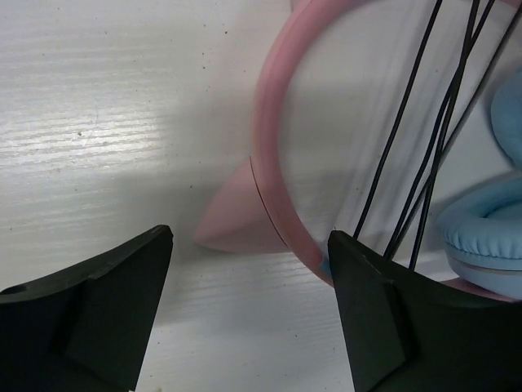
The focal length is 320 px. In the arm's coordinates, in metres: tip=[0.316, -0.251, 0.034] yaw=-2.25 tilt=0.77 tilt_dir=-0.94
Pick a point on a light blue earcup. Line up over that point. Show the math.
Light blue earcup: pixel (481, 226)
Going straight down, the gripper lands at: (239, 224)
Gap right in the image ≈ 0.113 m
Gap up in the image ≈ 0.004 m
Image right, in the arm's axes = (cos(yaw), sin(yaw)) = (cos(-2.25), sin(-2.25)) = (-0.628, -0.778)
Image up, in the arm's axes = (-sin(yaw), cos(yaw)) = (0.778, -0.628)
Move = gap right × image right + gap up × image up = 0.113 × (-0.628, -0.778) + 0.004 × (0.778, -0.628) = (-0.068, -0.090) m
Goal = tip + move = (0.316, -0.251) + (-0.068, -0.090) = (0.248, -0.341) m
Length of the move = √((-0.068)² + (-0.090)²) = 0.113 m
Lined up before moving (within 0.02 m)? 0.113 ≥ 0.02, so no
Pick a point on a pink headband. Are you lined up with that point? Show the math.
Pink headband: pixel (250, 218)
Going straight down, the gripper lands at: (239, 224)
Gap right in the image ≈ 0.005 m
Gap up in the image ≈ 0.003 m
Image right, in the arm's axes = (cos(yaw), sin(yaw)) = (cos(-2.25), sin(-2.25)) = (-0.628, -0.778)
Image up, in the arm's axes = (-sin(yaw), cos(yaw)) = (0.778, -0.628)
Move = gap right × image right + gap up × image up = 0.005 × (-0.628, -0.778) + 0.003 × (0.778, -0.628) = (-0.001, -0.006) m
Goal = tip + move = (0.316, -0.251) + (-0.001, -0.006) = (0.315, -0.257) m
Length of the move = √((-0.001)² + (-0.006)²) = 0.006 m
Lined up (within 0.02 m)? 0.006 < 0.02, so yes
